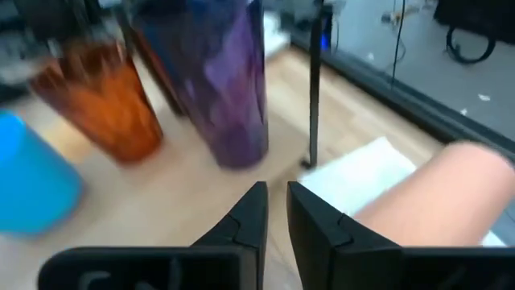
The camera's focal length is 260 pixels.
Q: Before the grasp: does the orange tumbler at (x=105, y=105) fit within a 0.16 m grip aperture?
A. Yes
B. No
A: A
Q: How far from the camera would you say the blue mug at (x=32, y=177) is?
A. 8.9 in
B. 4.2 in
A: A
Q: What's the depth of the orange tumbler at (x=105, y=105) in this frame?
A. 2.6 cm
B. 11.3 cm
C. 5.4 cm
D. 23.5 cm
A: D
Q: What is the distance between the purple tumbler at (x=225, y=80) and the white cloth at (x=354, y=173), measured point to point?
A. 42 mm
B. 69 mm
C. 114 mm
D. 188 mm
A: D
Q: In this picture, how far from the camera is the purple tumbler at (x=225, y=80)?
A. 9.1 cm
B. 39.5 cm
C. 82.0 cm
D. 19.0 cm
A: D
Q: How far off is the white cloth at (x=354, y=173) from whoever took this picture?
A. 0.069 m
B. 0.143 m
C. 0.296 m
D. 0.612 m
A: C
